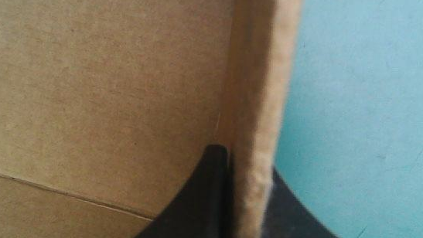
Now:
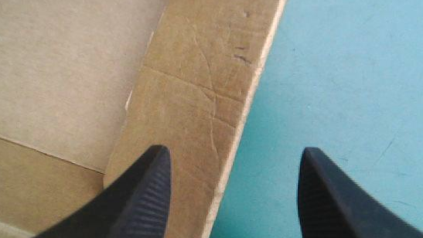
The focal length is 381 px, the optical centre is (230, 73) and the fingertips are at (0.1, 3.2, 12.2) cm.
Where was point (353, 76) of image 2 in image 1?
[374, 64]
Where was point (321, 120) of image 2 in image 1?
[347, 116]
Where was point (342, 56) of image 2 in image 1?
[359, 44]
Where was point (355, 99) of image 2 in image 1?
[381, 90]
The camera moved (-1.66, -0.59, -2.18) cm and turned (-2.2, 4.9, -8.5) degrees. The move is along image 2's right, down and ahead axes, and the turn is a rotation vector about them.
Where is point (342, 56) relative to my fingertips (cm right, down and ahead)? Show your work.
Same point in image 1: (359, 44)
Lens distortion: small
With the camera's turn undone = (359, 44) rotated by (2.2, -4.9, 8.5) degrees = (328, 47)
Shift in x = 328 - 342 = -14 px
Pixels from centre = 328 - 230 = 98 px
Depth = (focal length × move right - pixels from centre × move ahead) / shift = (381 × (-1.66) - 98 × (-2.18)) / (-14) = (-632.46 - (-213.64)) / (-14) = -418.82 / (-14) = 29.9 cm
Right of the camera = (x - centre x) × depth / focal length = (342 - 230) × 29.9 / 381 = 8.8 cm
Down from the camera = (y - centre y) × depth / focal length = (56 - 73) × 29.9 / 381 = -1.3 cm
Offset = (right, down, depth) - fingertips = (8.8, -1.3, 29.9) - (0.1, 3.2, 12.2) = (8.7, -4.5, 17.7) cm
Would closing now pinch that exact spot? no
